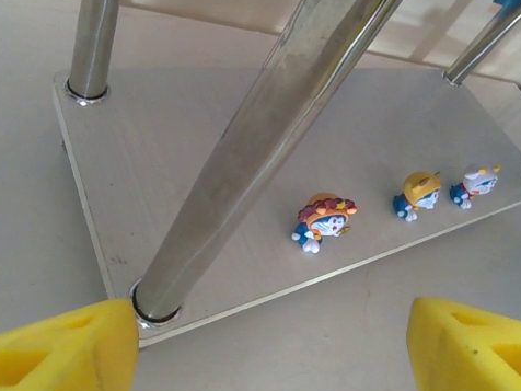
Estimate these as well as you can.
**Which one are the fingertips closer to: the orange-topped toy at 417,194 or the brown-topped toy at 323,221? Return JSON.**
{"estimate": "brown-topped toy"}

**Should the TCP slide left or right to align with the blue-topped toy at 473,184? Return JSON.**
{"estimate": "right"}

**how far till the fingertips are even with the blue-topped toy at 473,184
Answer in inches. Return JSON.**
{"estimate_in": 10.8}

